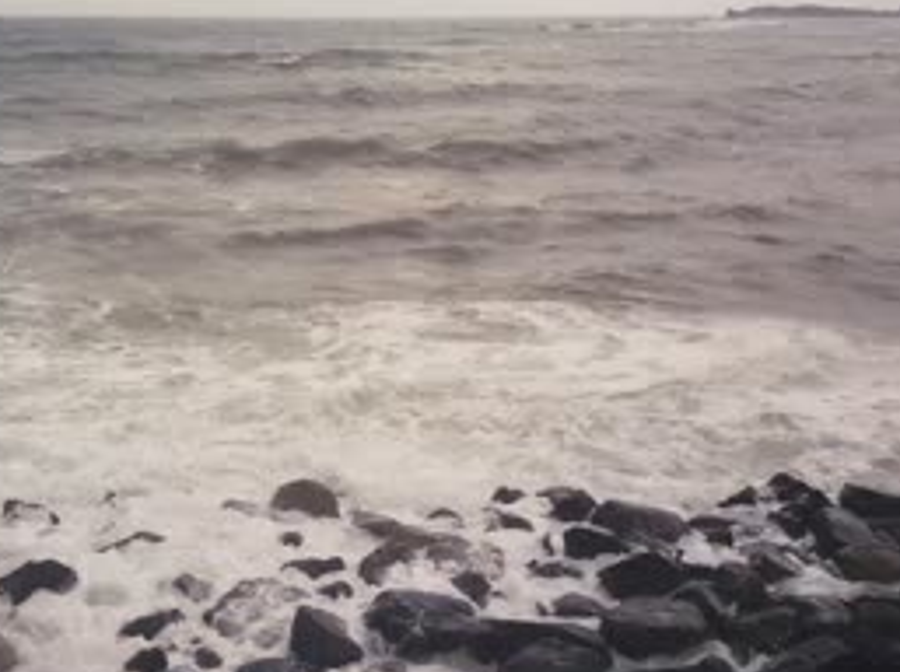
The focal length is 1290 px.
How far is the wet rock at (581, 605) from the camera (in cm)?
703.9
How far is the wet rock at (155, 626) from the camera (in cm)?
691.4
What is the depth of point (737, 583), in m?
7.168
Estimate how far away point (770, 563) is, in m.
7.660
